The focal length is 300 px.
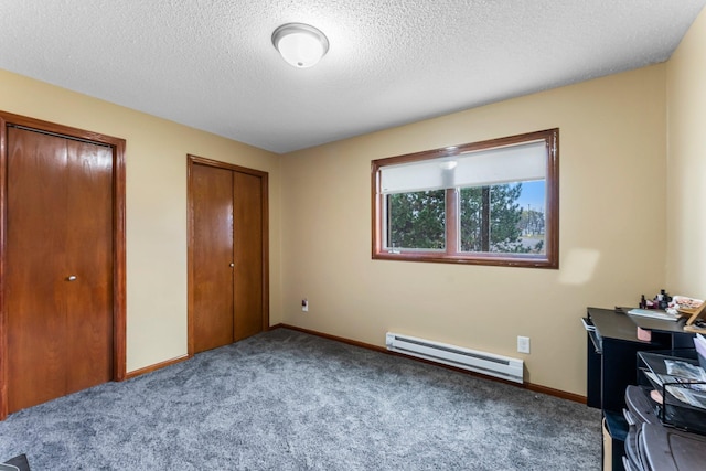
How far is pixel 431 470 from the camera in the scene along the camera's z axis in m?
1.61

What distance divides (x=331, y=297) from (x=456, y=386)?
168 cm

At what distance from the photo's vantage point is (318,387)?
248cm

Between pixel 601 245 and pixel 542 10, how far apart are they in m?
1.58

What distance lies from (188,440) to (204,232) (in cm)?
204

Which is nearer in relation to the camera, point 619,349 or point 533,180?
point 619,349

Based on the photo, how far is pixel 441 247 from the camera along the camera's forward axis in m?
2.94

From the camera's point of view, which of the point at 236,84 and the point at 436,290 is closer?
the point at 236,84

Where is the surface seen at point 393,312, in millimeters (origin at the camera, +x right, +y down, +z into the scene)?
(419, 804, 3170)

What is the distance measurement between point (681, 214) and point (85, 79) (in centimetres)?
400

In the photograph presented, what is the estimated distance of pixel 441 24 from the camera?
1.63 meters

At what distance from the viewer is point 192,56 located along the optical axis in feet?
6.27

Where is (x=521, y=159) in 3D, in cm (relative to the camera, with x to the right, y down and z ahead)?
(137, -62, 248)

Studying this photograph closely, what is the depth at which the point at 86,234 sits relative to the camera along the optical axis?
2475mm

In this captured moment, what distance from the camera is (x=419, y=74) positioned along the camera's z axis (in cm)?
213

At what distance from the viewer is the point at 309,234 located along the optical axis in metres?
3.88

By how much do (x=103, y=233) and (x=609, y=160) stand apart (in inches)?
156

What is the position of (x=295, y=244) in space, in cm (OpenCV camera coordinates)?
(-77, 12, 404)

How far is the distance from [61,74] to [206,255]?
1.86m

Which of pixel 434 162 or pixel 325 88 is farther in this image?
pixel 434 162

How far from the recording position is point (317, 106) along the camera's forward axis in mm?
2648
